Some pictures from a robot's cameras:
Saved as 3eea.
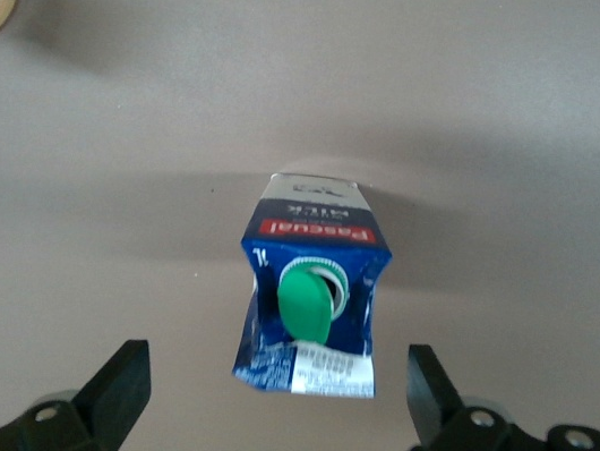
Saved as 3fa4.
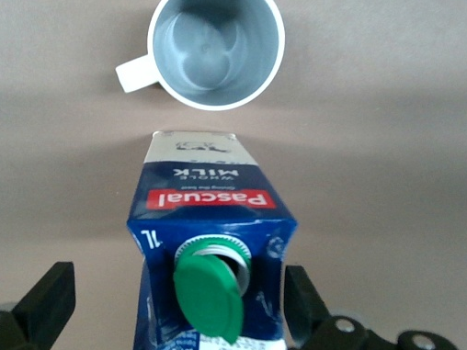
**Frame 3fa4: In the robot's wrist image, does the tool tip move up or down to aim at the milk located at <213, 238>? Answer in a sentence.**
In the wrist camera image, pointing straight at the milk located at <213, 238> requires the gripper to move up.

